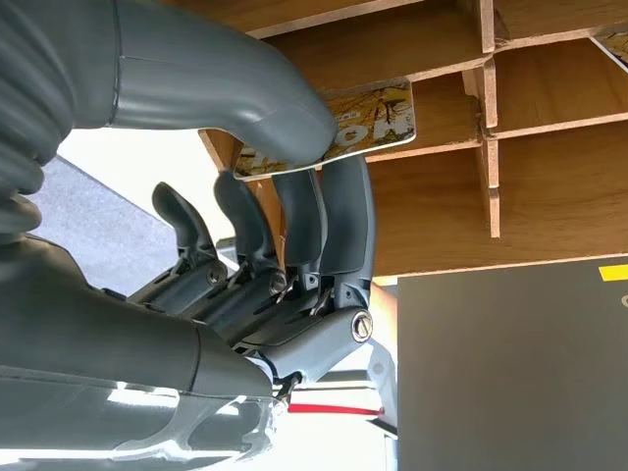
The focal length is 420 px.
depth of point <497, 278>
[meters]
about 0.301 m
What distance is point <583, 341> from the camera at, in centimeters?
about 25.2 cm
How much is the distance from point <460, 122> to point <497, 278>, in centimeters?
about 18.6 cm
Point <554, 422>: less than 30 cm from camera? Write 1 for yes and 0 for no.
1
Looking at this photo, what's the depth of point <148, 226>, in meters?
about 1.990 m
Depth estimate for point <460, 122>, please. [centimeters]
about 15.0 cm
